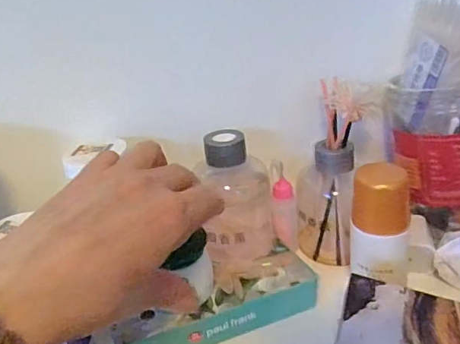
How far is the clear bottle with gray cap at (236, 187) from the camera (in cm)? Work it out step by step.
Endpoints: (223, 129), (246, 260)
Real size ≈ 9.9 cm
Apparent size = √((246 − 223)² + (260 − 129)²) = 133 px
Focal length ≈ 490 px
Distance from the camera = focal length × real size ÷ apparent size = 490 × 9.9 ÷ 133 = 36.5 cm
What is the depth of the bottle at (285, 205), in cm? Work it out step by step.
Endpoints: (280, 161), (287, 247)
Real size ≈ 6.9 cm
Apparent size = √((287 − 280)² + (247 − 161)²) = 86 px
Distance from the camera = focal length × real size ÷ apparent size = 490 × 6.9 ÷ 86 = 39.3 cm
